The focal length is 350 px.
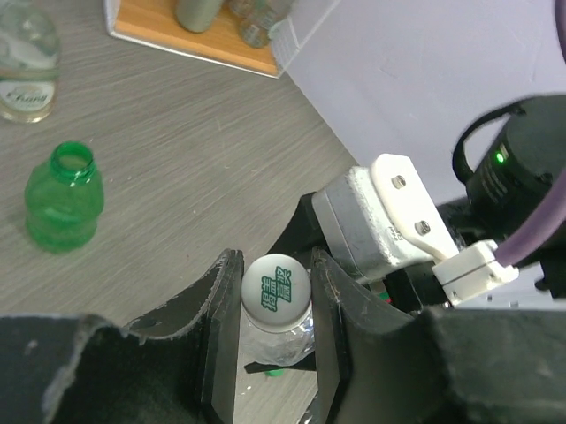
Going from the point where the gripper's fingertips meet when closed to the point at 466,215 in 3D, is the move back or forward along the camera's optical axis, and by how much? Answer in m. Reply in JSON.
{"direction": "forward", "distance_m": 0.046}

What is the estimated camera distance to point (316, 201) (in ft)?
0.476

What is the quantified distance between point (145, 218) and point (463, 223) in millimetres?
355

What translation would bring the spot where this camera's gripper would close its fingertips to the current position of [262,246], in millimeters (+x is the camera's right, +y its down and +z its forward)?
(-28, 28, 355)

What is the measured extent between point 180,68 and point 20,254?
36.0 centimetres

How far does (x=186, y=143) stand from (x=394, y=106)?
0.395 m

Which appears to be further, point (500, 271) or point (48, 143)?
point (48, 143)

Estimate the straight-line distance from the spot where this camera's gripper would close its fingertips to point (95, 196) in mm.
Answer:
212

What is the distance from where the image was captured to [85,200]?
0.283 metres

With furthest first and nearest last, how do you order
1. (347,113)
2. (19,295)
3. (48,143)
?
1. (347,113)
2. (48,143)
3. (19,295)

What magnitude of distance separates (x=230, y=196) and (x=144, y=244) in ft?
0.471

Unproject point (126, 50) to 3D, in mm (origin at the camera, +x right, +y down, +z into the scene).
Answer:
(-232, -241, 508)

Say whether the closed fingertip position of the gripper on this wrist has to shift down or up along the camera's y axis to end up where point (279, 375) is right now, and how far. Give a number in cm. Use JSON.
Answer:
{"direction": "down", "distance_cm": 18.8}

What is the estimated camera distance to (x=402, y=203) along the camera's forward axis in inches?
5.14

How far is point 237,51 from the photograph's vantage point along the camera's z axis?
24.68 inches

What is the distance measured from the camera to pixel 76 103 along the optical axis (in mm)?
433

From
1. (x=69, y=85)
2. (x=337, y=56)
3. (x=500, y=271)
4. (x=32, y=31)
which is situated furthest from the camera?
(x=337, y=56)

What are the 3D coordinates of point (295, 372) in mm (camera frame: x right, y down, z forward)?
(16, 207, 451)

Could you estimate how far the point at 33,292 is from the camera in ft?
1.093

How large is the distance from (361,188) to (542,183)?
77mm

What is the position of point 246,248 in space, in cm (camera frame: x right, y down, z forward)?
(-5.3, 4.9, 48.8)

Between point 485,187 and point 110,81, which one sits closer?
point 485,187

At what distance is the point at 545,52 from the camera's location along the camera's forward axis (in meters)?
0.495

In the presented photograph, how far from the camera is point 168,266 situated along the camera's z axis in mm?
417

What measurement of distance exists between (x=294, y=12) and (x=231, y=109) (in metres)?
0.216

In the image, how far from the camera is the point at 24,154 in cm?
37.7
